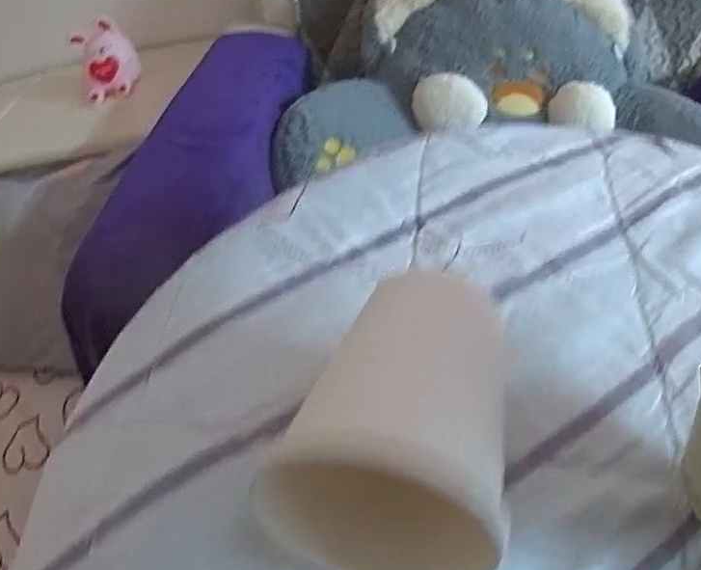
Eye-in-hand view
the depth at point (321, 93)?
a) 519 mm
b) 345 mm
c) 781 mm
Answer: c)
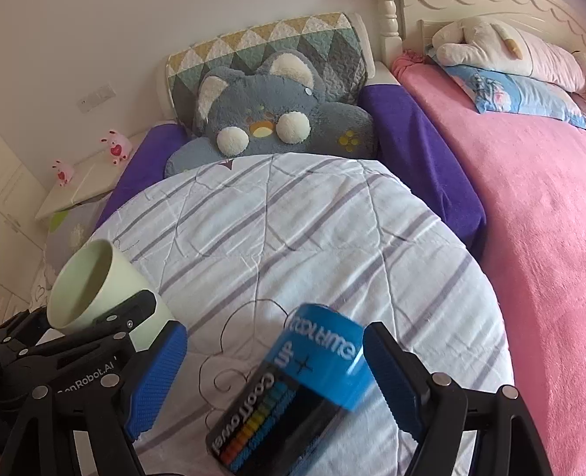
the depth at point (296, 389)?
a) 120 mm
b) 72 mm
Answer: a)
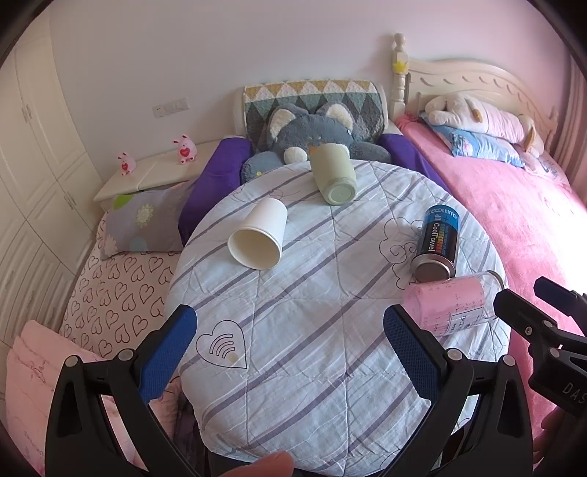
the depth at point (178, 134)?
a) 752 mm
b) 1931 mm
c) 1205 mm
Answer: c)
